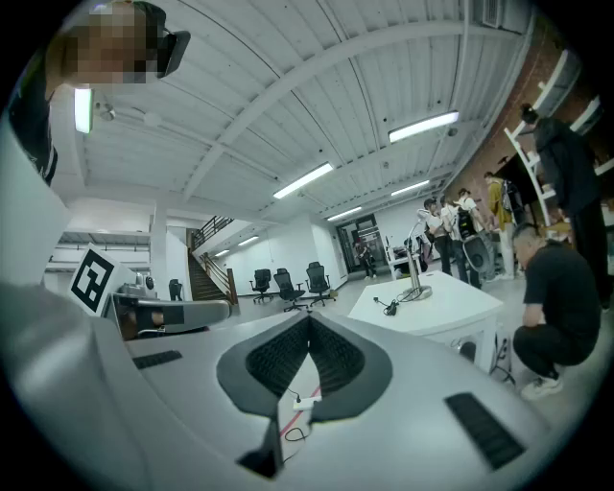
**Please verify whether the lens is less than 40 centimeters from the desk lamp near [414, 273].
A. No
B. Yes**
A. No

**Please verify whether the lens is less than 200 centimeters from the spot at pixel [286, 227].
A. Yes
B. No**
B. No

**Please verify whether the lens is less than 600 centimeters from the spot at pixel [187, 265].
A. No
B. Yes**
B. Yes

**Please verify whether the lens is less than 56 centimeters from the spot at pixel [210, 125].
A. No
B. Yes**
A. No

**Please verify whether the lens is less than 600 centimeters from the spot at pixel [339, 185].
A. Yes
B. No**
A. Yes

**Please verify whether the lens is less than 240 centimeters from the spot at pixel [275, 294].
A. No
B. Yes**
A. No

